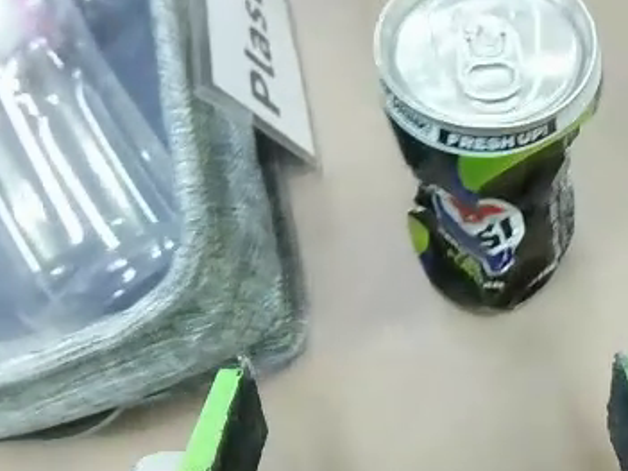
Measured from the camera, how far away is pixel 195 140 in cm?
18.6

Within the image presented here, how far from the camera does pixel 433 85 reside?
142 mm

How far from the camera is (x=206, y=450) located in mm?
110

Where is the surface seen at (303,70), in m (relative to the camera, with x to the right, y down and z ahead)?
(-0.006, -0.080, 0.309)

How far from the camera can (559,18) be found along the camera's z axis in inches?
5.62

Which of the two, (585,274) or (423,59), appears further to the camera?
(585,274)

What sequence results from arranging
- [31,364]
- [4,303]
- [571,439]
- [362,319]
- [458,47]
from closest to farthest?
[458,47] < [31,364] < [571,439] < [362,319] < [4,303]

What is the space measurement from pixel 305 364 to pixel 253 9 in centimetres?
15.5

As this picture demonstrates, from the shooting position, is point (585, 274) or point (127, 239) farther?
point (127, 239)

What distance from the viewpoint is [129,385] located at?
0.672 ft

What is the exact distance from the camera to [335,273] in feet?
0.883

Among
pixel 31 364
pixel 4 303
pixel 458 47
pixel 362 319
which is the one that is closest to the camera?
pixel 458 47

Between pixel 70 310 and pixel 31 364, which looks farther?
pixel 70 310

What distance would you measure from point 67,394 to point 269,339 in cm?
8.2

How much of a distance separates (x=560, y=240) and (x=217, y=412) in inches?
5.84

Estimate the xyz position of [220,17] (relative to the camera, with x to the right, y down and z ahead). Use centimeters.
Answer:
(-3.8, -8.5, 24.3)

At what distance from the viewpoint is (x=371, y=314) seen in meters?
0.260

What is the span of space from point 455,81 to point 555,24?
0.030 meters

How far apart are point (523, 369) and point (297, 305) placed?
0.095m

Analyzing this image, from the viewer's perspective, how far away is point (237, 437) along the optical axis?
0.124 m

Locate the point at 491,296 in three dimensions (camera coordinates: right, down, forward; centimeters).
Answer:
(6.3, 2.2, 22.6)

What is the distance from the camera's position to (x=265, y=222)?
0.749 ft

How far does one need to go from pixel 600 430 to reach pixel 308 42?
22.5cm
